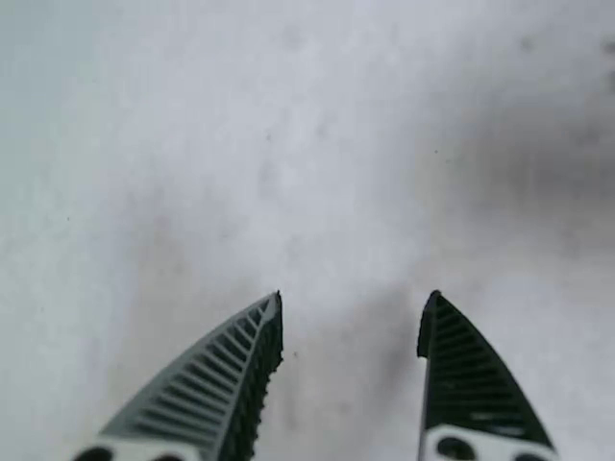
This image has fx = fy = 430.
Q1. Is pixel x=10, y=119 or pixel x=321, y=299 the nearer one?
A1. Pixel x=321, y=299

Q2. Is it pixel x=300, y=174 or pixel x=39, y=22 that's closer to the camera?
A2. Pixel x=300, y=174

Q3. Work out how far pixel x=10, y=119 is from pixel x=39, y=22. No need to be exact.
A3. 5 centimetres

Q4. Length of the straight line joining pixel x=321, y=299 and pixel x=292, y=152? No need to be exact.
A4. 6 centimetres

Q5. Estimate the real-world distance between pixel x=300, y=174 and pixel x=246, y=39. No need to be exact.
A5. 7 centimetres

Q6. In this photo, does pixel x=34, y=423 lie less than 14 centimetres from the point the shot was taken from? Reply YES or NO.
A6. NO

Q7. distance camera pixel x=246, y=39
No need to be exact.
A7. 18 centimetres

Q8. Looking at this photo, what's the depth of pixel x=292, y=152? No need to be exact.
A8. 17 centimetres

